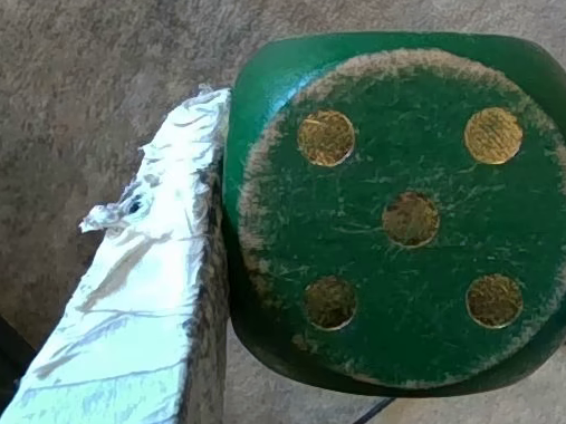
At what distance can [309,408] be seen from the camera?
23.69 inches

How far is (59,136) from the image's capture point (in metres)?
0.588

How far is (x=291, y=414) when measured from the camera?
1.977ft

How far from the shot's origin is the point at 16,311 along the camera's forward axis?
0.604 m

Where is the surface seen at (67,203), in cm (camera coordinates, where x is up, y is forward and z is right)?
(0.8, 59.4, -17.3)

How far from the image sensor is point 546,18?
55.5cm

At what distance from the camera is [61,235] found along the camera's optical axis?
597 mm

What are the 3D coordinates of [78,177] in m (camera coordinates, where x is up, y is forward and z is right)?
(0.028, 0.591, -0.164)

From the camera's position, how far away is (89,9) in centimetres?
57.6

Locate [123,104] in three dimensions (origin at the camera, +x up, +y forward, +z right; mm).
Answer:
(87, 582, -128)

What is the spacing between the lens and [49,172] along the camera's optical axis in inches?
23.31

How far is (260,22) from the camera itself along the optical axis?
1.865 feet
